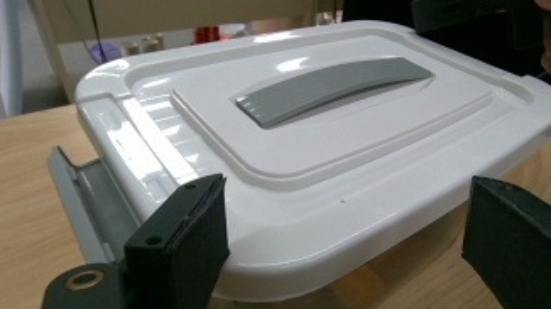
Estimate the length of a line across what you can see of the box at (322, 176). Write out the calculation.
True size ≈ 22.1 cm
Edge pixels: (185, 47), (419, 267)
Size in the image = √((419 − 185)² + (267 − 47)²) = 321 px
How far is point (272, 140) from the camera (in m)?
0.16
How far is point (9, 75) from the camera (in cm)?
131.8
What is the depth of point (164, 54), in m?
0.22
